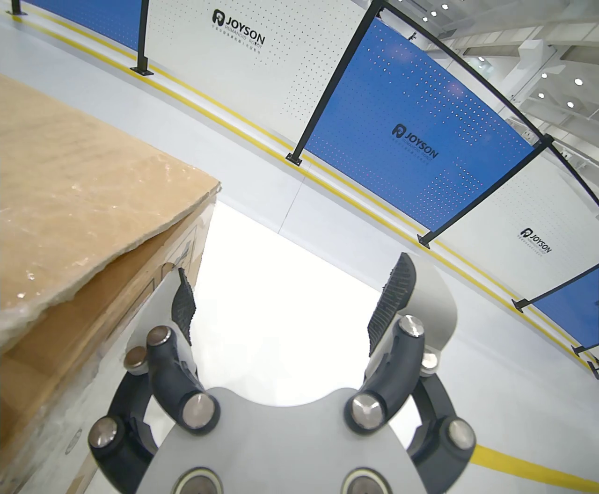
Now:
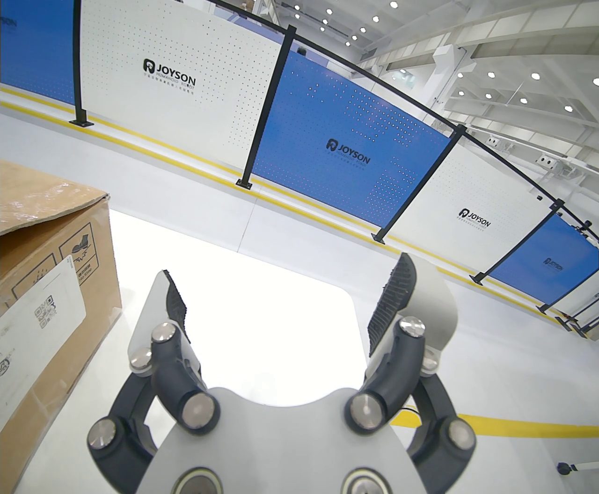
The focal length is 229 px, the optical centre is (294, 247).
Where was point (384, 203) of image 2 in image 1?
[439, 205]
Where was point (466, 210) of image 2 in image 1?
[529, 230]
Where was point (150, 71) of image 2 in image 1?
[219, 23]
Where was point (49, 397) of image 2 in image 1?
hidden
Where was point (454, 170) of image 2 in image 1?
[528, 184]
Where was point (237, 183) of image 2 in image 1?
[287, 157]
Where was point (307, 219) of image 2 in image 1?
[351, 207]
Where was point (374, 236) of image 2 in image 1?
[420, 238]
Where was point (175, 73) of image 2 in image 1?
[244, 28]
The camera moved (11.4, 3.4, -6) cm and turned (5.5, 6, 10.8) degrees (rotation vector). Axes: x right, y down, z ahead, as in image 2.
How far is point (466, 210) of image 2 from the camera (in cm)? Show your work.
In image 1: (529, 230)
Lens distortion: too large to triangulate
Depth: about 211.8 cm
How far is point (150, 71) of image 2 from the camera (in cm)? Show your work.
In image 1: (219, 23)
Lens distortion: too large to triangulate
Depth: about 156.8 cm
